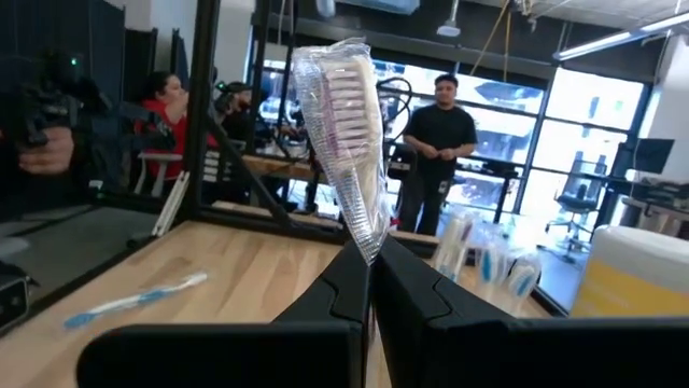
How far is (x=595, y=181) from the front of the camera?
4.173 metres

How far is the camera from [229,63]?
12.084ft

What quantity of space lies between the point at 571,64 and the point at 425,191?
3.162 metres

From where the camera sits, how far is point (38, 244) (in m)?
0.548

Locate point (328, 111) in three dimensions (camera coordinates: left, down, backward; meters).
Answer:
(0.004, -0.023, -0.100)

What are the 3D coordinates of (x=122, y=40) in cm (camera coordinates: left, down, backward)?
(197.6, -134.6, -310.5)

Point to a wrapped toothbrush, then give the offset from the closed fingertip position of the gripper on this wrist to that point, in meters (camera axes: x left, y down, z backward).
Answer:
[347,119], offset (0.009, -0.039, 0.010)

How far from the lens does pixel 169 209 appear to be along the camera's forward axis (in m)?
0.700

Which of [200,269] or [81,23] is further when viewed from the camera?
[81,23]

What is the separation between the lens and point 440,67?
14.357 feet

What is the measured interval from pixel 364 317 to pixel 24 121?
0.770 meters

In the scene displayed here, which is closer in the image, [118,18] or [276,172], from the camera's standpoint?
[276,172]

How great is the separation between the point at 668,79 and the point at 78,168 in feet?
18.793

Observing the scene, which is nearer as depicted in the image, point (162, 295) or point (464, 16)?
point (162, 295)

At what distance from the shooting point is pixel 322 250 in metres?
0.727

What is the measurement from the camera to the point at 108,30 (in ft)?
9.545

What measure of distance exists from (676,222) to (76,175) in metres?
4.127

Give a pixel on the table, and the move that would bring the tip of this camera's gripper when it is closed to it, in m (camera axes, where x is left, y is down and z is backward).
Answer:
[248, 259], offset (0.180, 0.103, -0.519)

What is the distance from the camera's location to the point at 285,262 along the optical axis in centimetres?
64.0
